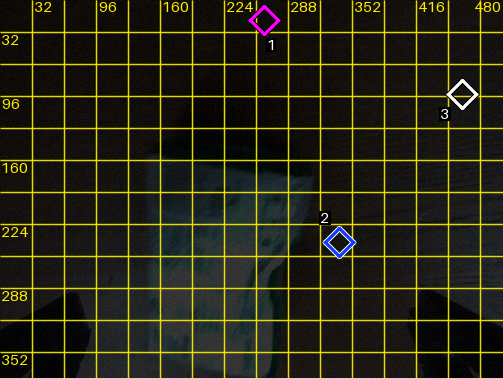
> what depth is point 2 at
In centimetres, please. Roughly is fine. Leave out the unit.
15
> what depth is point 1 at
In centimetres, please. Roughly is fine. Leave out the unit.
12
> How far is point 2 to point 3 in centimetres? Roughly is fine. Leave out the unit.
7
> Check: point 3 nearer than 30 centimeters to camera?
Yes
